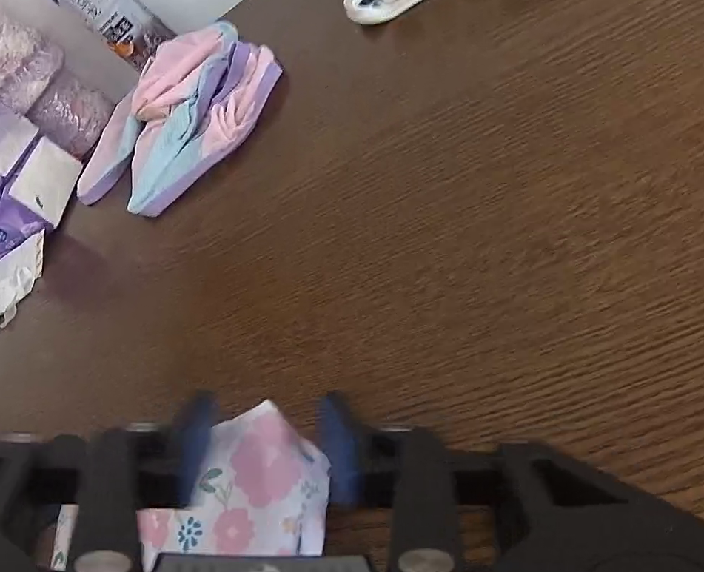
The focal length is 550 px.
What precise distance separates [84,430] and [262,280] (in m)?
0.149

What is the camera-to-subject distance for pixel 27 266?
49.5 cm

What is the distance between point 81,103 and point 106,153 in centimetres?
13.8

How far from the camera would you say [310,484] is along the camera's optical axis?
0.146 meters

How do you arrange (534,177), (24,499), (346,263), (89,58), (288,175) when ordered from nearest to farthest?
(24,499)
(534,177)
(346,263)
(288,175)
(89,58)

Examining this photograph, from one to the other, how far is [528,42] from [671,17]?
0.236 feet

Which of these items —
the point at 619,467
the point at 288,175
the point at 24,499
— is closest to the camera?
the point at 24,499

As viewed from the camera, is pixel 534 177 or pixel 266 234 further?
pixel 266 234

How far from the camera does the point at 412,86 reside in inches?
10.63

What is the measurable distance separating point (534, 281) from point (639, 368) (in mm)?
49

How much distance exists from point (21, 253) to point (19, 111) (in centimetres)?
16.7

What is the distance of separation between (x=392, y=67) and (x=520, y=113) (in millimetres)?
99

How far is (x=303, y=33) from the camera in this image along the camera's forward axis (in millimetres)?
388

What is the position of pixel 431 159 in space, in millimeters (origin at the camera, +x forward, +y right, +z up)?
(235, 35, 55)

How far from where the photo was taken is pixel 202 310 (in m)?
0.281

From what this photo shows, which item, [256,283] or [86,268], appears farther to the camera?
[86,268]

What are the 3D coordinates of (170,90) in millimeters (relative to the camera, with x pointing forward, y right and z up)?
(419, -147, 163)

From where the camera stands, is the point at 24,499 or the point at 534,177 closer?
the point at 24,499

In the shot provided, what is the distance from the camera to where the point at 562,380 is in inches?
6.06

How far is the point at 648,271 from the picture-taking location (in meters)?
0.152

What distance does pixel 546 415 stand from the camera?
15.2 centimetres

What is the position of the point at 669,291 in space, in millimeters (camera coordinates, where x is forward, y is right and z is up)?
(145, 95, -2)

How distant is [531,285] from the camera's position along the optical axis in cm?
17.6
